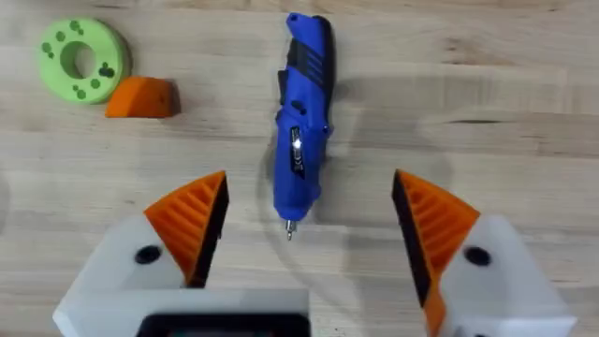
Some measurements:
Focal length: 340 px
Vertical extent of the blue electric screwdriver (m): 0.045
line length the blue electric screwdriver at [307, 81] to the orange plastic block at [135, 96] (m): 0.154
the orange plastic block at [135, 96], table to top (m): 0.087
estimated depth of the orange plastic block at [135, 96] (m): 0.299
